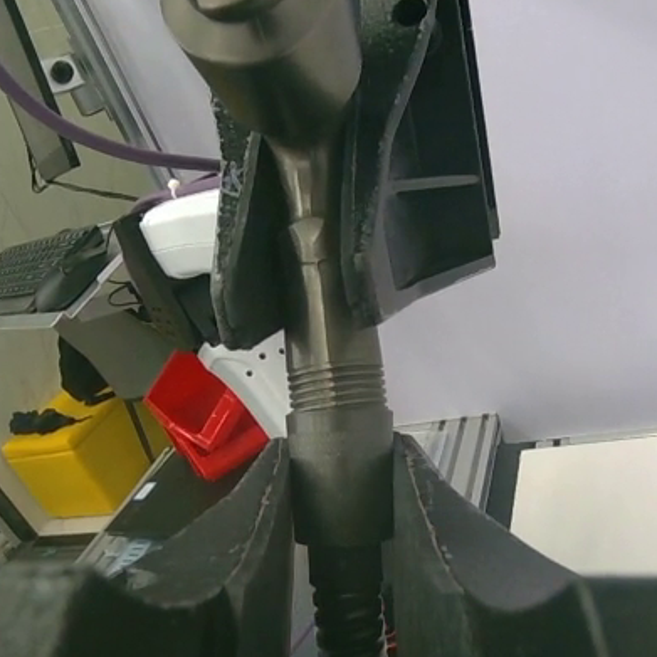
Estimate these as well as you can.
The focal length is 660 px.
| remaining end effector advance to the faucet at [261, 32] | 19 millimeters |
| the faucet at [261, 32] offset left or right of the gripper | Left: 12 millimeters |
